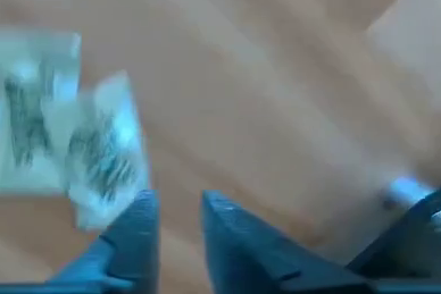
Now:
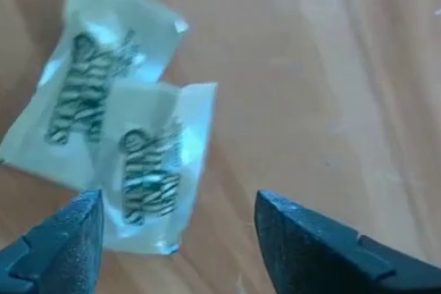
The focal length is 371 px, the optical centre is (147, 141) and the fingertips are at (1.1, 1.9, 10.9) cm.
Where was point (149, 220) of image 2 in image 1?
[119, 194]
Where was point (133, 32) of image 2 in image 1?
[45, 59]
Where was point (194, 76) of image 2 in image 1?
[103, 72]
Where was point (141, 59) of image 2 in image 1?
[58, 77]
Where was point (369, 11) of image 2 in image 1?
out of view
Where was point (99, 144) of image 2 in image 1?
[55, 154]
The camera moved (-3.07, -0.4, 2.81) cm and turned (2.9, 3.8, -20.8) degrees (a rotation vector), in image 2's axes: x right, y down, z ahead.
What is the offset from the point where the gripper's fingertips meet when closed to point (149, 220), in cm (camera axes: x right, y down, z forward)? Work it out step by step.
Match in image 1: (119, 194)
Lens distortion: small
Without the rotation = (119, 194) rotated by (-2.9, -3.8, 20.8) degrees = (74, 195)
Disparity in x = 74 - 149 = -75 px
Pixels from centre = 74 - 147 = -73 px
Depth = (focal length × move right - pixels from centre × move ahead) / disparity = (371 × (-3.07) - (-73) × 2.81) / (-75) = (-1138.97 - (-205.13)) / (-75) = -933.84 / (-75) = 12.5 cm
Right of the camera = (x - centre x) × depth / focal length = (149 - 147) × 12.5 / 371 = 0.1 cm
Down from the camera = (y - centre y) × depth / focal length = (220 - 141) × 12.5 / 371 = 2.7 cm
From the fingertips = (right, down, depth) - fingertips = (0.1, 2.7, 12.5) - (1.1, 1.9, 10.9) = (-1.0, 0.8, 1.6) cm
Between the fingers? maybe
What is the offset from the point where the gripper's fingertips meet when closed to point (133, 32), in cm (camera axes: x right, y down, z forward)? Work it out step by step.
Match in image 1: (45, 59)
Lens distortion: small
Without the rotation = (45, 59) rotated by (-2.9, -3.8, 20.8) degrees = (53, 42)
Disparity in x = 53 - 133 = -80 px
Pixels from centre = 53 - 147 = -94 px
Depth = (focal length × move right - pixels from centre × move ahead) / disparity = (371 × (-3.07) - (-94) × 2.81) / (-80) = (-1138.97 - (-264.14)) / (-80) = -874.83 / (-80) = 10.9 cm
Right of the camera = (x - centre x) × depth / focal length = (133 - 147) × 10.9 / 371 = -0.4 cm
Down from the camera = (y - centre y) × depth / focal length = (32 - 141) × 10.9 / 371 = -3.2 cm
From the fingertips = (right, down, depth) - fingertips = (-0.4, -3.2, 10.9) - (1.1, 1.9, 10.9) = (-1.5, -5.1, 0.0) cm
Between the fingers? no
